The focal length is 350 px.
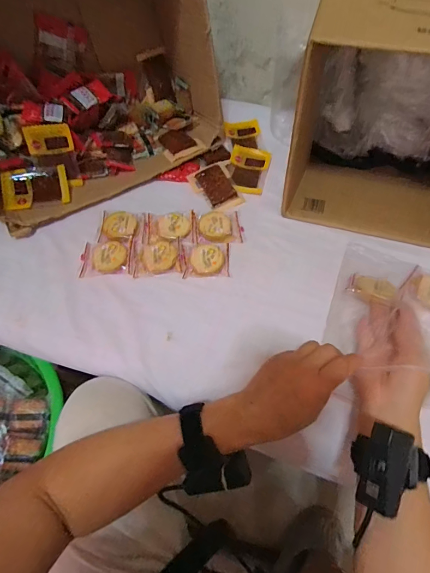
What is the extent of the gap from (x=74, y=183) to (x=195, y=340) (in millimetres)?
335

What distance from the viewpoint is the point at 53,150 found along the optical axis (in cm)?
55.6

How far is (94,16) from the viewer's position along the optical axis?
0.572m

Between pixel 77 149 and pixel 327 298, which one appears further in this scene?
pixel 77 149

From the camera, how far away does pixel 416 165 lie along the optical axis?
1.926 feet

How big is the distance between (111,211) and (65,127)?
0.144m

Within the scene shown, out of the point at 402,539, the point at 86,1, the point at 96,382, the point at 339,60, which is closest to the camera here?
the point at 402,539

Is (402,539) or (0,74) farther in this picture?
(0,74)

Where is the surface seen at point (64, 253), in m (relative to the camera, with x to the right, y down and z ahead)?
(-0.222, -0.049, 0.528)

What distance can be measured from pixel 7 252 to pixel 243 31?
0.560 m

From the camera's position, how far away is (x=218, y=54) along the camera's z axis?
67.6cm

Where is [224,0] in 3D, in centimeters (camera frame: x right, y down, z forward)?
(1.7, -49.9, 59.6)

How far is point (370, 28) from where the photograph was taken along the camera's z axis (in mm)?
332

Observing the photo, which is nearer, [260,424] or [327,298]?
[260,424]

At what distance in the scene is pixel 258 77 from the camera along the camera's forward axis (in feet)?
2.252

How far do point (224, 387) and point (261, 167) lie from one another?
383 mm

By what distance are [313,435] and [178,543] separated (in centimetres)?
22.0

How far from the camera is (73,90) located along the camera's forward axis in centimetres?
56.4

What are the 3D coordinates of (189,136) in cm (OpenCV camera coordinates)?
(-4.5, -27.1, 62.6)

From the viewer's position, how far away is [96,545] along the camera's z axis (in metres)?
0.383

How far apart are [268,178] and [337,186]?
0.117 meters

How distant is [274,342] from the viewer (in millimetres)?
457

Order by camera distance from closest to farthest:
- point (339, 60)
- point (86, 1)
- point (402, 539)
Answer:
point (402, 539), point (339, 60), point (86, 1)
